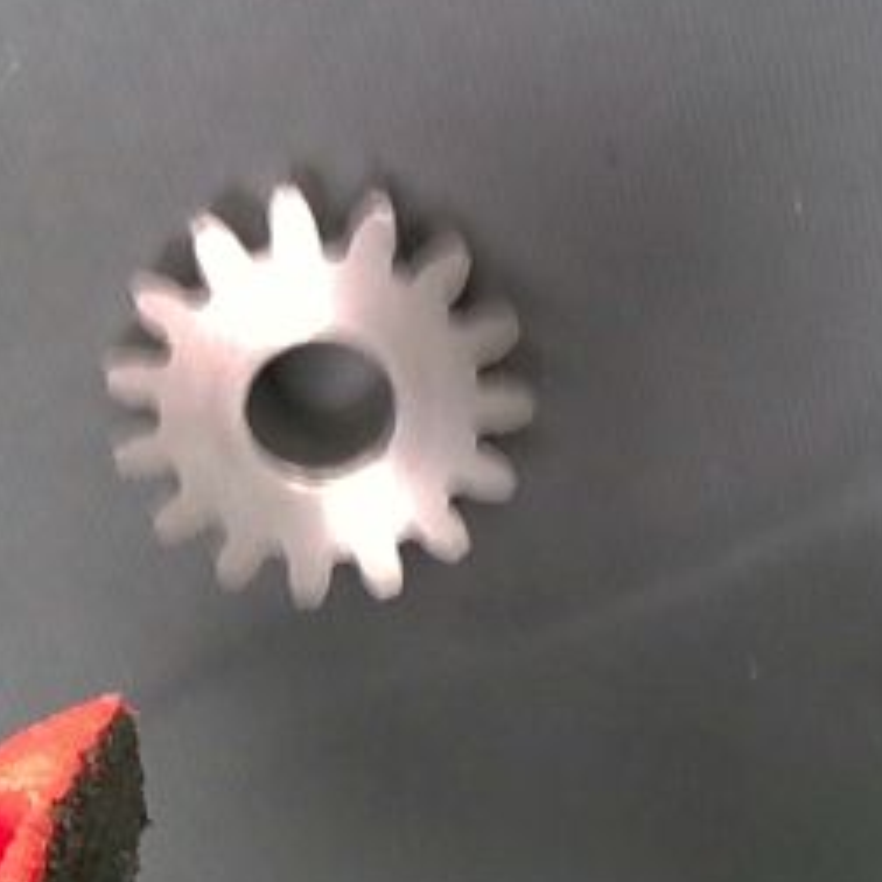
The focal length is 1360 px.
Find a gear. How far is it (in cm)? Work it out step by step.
Location: (348, 502)
Opposite edges: (290, 186), (341, 560)
Span in pixels = √((341 − 290)² + (560 − 186)²) = 377 px
Real span ≈ 3.8 cm
Distance = focal length × real span / span in pixels = 1360 × 3.8 / 377 = 13.7 cm
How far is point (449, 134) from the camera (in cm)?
14.9
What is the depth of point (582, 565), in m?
0.167
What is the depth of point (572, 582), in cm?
16.7
